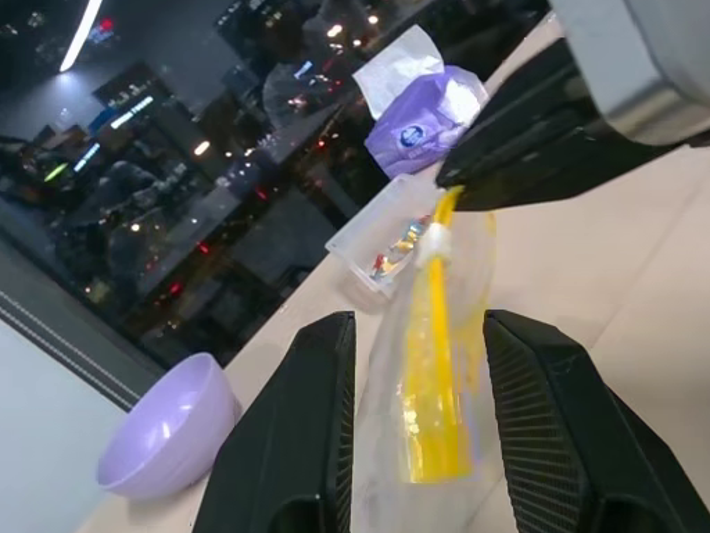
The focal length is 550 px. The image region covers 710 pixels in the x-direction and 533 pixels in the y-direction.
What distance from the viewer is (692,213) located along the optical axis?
0.911 feet

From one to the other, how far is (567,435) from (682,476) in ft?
0.046

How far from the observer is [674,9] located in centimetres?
6.7

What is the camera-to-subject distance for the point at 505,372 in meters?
0.089

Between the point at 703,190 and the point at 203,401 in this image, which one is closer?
the point at 703,190

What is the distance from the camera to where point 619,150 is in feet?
0.342

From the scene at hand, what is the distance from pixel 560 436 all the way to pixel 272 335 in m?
0.497

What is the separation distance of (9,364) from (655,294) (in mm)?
654

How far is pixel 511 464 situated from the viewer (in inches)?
3.19

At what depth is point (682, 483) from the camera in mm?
61

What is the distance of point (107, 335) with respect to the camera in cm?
68.4

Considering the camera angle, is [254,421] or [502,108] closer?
[254,421]

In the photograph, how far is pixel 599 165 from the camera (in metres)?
0.110

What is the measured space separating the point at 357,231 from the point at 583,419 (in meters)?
0.503

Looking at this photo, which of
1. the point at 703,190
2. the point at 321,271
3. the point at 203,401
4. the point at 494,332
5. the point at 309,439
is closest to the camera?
the point at 309,439

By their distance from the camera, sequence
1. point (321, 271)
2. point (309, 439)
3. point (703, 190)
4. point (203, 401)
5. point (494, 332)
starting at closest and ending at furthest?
1. point (309, 439)
2. point (494, 332)
3. point (703, 190)
4. point (203, 401)
5. point (321, 271)

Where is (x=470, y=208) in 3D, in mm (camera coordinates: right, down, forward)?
(29, -14, 136)

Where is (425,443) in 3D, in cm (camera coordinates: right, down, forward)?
(1.4, 3.6, 10.8)

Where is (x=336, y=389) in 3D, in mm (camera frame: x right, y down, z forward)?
(-3, 16, 72)

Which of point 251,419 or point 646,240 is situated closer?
point 251,419

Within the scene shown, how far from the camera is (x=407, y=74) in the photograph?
0.579 meters

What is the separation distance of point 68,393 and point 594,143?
2.294 feet
